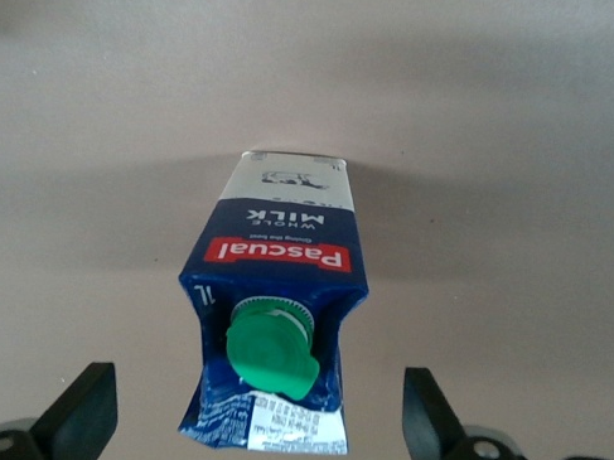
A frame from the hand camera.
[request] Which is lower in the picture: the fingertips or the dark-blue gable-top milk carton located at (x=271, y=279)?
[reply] The fingertips.
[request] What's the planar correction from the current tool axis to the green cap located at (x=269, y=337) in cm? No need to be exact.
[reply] Right by 0 cm, up by 2 cm.
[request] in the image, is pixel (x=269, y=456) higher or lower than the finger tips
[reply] Lower.
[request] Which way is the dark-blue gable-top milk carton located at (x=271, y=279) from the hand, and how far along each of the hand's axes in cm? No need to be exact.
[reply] Right by 0 cm, up by 4 cm, forward by 2 cm.
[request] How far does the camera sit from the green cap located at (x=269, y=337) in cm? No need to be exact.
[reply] 17 cm.
